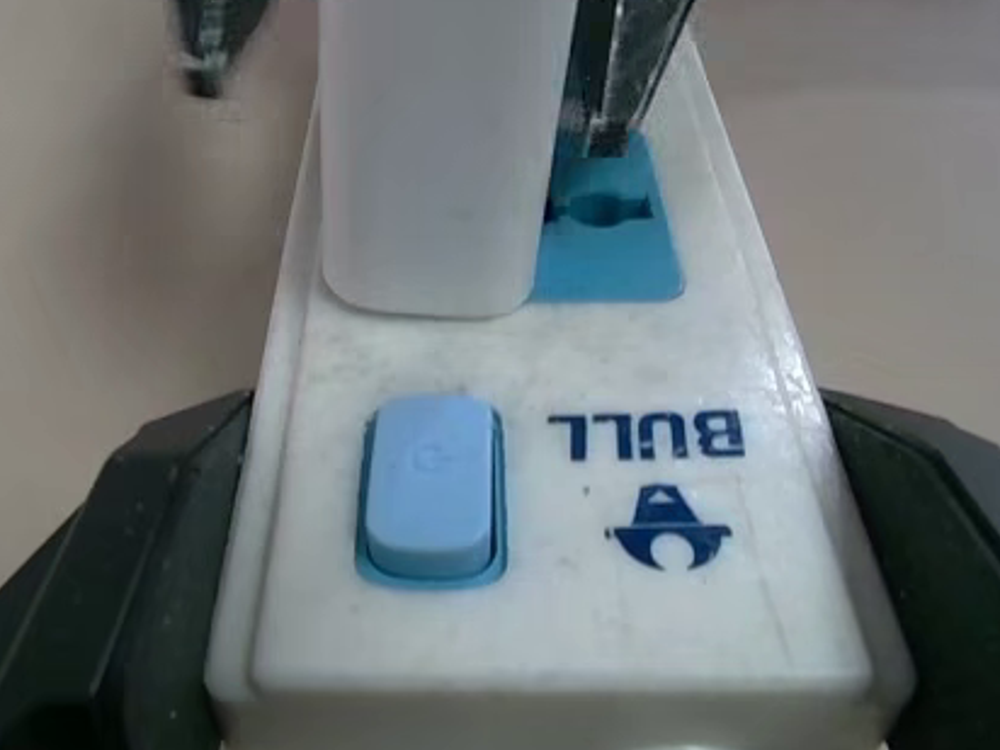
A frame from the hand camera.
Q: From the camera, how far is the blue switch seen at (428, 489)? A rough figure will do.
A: Roughly 8 cm from the viewpoint.
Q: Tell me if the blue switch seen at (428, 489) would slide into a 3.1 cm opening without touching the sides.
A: Yes
